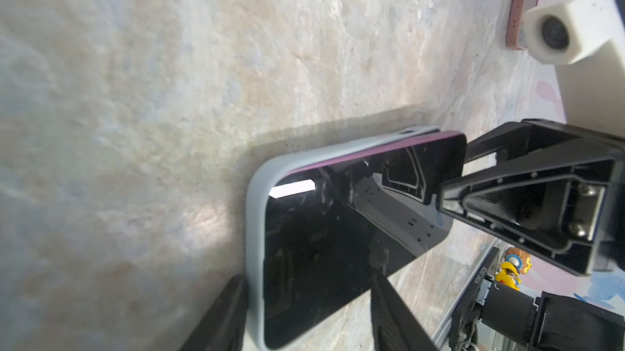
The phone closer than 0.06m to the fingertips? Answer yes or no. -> Yes.
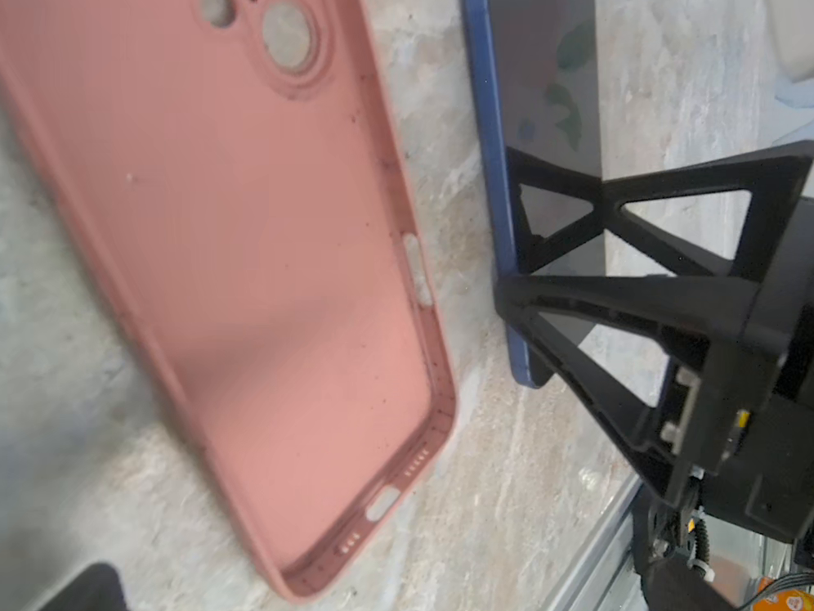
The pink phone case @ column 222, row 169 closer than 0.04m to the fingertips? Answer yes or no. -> No.
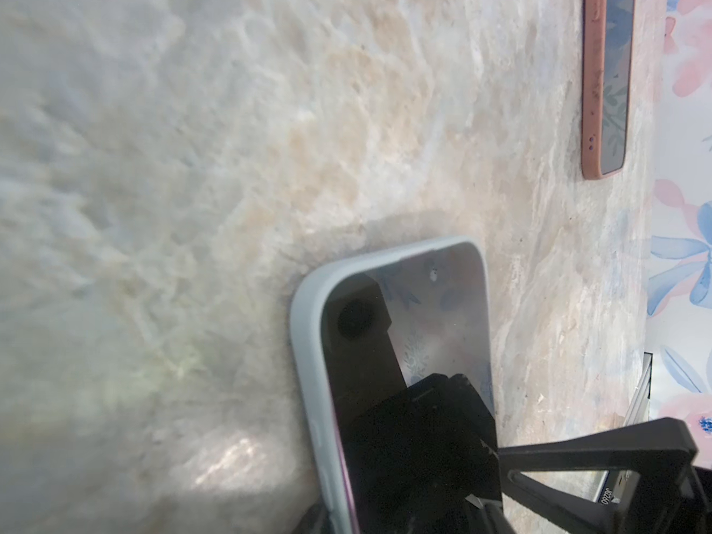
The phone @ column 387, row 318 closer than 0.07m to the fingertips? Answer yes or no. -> Yes.
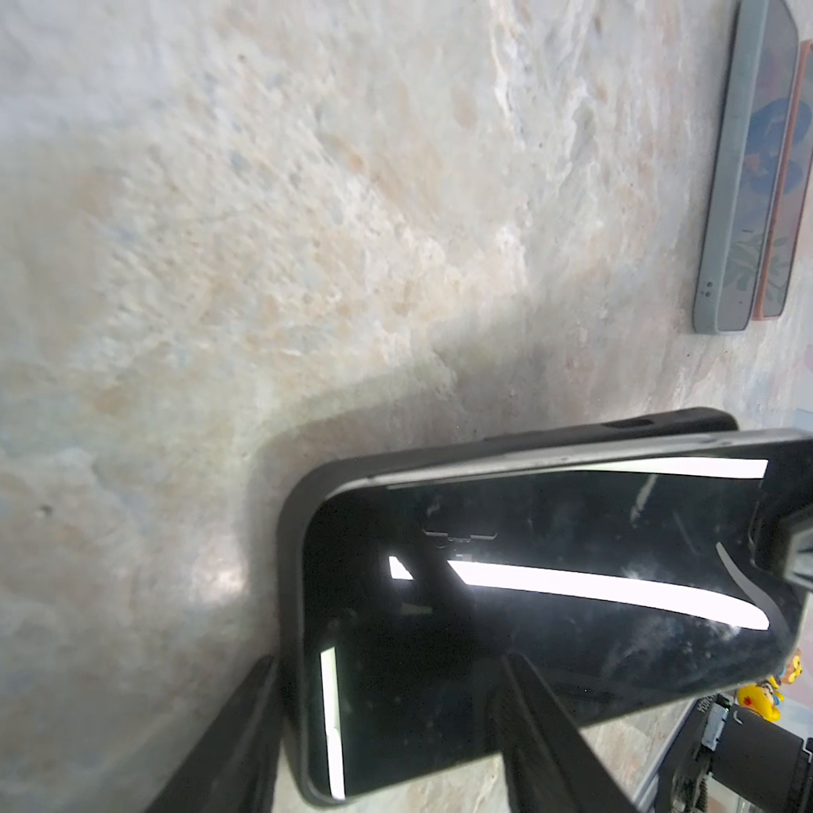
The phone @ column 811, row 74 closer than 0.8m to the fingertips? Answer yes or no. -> Yes.
